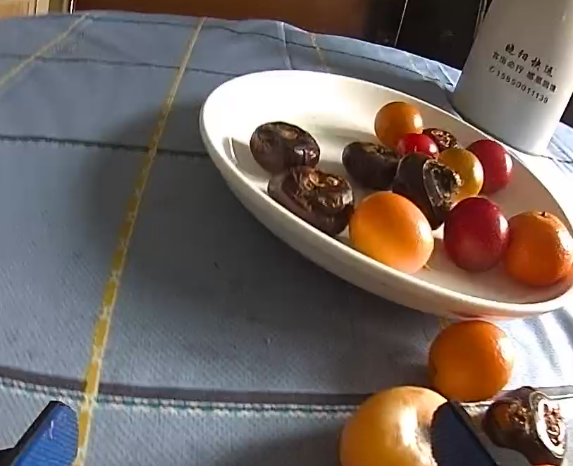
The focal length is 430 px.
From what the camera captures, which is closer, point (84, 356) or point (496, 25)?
point (84, 356)

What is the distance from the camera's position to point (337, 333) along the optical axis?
0.602 ft

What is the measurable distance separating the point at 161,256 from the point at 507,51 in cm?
44.5

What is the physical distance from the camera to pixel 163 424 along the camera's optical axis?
0.438 feet

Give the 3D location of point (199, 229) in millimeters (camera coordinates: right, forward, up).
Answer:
(-44, 216, 2)

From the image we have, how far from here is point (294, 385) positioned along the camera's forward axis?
6.26 inches

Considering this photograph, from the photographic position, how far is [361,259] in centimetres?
16.3

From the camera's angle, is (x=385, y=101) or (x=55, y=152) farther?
(x=385, y=101)

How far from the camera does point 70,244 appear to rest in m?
0.19

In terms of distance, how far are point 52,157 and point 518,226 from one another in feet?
0.90

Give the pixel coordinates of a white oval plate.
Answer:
(238, 161)

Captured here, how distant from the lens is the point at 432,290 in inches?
6.28

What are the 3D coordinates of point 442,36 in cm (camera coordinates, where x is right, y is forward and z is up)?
(45.4, 110.6, 57.5)

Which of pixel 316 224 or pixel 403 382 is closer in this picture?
pixel 403 382

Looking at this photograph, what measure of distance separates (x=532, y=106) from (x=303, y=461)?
0.47 m

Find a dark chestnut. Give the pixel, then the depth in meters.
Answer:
(527, 428), 0.140 meters

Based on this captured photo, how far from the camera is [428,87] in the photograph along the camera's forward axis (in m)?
0.54

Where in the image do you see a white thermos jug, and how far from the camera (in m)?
(527,47), 0.404 m

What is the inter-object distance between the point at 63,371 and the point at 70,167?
0.14 meters

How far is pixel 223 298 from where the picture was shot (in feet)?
0.60
